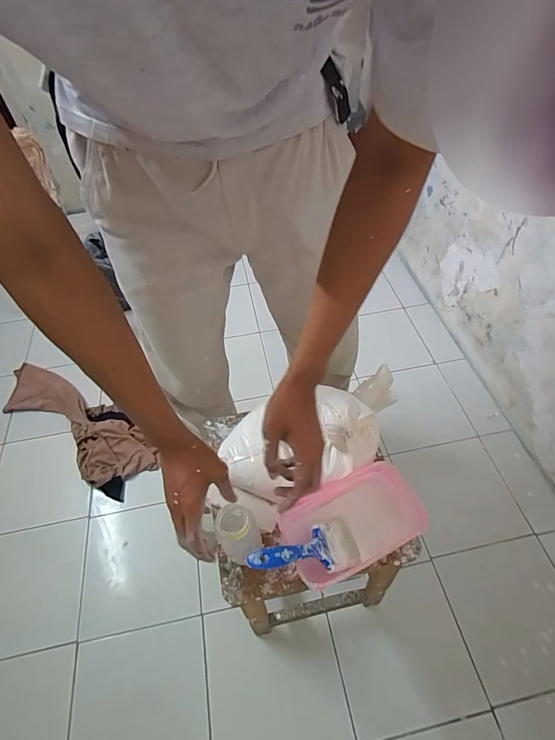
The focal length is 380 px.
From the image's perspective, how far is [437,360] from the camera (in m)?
1.435

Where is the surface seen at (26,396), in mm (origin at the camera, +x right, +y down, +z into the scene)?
(-866, 93, 1320)

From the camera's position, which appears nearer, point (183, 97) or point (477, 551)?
point (183, 97)

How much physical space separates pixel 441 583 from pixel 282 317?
80.6 centimetres

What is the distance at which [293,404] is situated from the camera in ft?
1.487

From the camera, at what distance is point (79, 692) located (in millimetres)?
876

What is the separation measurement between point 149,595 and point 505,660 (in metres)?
0.882

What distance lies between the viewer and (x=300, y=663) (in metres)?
0.891

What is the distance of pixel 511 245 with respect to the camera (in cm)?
110.9

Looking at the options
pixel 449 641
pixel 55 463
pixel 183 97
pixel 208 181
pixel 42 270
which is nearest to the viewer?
pixel 183 97

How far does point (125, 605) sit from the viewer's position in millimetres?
993

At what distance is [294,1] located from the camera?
0.222 m

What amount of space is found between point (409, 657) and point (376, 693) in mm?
111

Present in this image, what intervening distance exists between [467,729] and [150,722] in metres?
0.686

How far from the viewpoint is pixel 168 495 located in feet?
1.599

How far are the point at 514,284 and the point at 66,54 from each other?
1.218 m

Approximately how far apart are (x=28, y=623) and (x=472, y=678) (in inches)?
43.34

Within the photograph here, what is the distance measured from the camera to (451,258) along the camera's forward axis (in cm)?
139.5

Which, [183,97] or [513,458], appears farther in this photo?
[513,458]

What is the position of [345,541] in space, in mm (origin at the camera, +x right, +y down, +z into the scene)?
(96, 243, 541)

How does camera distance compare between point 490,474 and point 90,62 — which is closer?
point 90,62

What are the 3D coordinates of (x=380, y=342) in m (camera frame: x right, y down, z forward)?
(0.412, -0.110, 1.533)

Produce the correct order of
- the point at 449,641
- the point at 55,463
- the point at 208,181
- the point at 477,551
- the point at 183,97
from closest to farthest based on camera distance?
1. the point at 183,97
2. the point at 208,181
3. the point at 449,641
4. the point at 477,551
5. the point at 55,463
